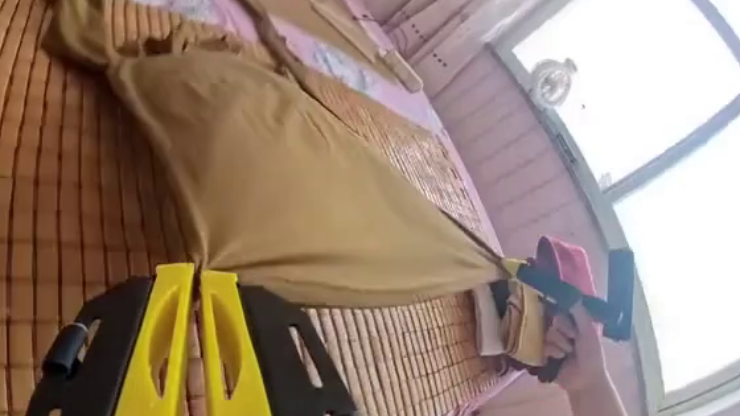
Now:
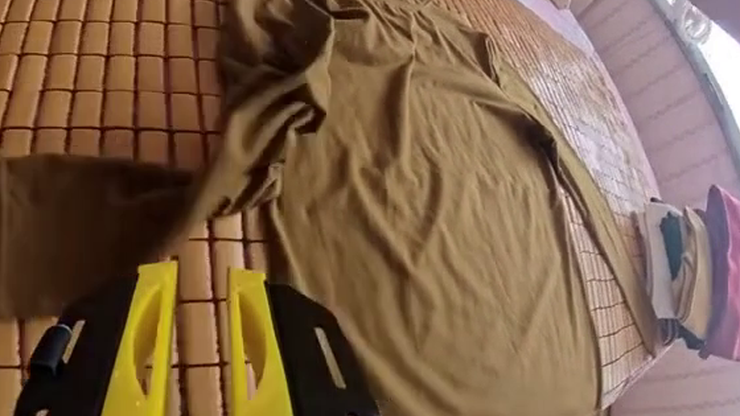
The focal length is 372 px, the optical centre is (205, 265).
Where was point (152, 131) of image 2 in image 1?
[20, 242]
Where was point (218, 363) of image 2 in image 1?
hidden
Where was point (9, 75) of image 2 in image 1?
out of view
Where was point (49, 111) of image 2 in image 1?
out of view
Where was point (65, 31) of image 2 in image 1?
out of view
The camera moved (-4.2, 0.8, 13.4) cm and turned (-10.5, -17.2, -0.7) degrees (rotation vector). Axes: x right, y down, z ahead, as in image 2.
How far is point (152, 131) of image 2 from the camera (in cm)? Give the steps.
Same point in image 1: (20, 242)
Lens distortion: too large to triangulate
Estimated depth ≈ 30.7 cm
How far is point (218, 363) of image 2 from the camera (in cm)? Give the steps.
Same point in image 1: hidden, so can't triangulate
Estimated depth ≈ 27.0 cm
